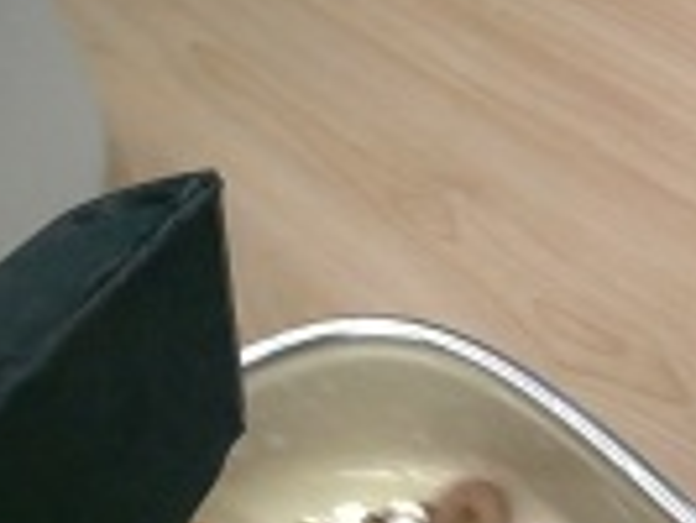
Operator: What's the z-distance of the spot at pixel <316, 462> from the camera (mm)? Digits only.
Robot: 224
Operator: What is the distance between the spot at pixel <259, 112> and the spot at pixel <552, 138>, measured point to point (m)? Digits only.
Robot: 0.113
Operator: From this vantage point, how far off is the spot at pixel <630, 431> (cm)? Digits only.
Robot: 33.3
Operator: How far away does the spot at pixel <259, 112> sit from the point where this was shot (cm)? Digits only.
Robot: 44.9
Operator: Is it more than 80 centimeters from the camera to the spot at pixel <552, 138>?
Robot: No
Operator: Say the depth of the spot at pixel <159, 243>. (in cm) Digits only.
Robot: 8.5
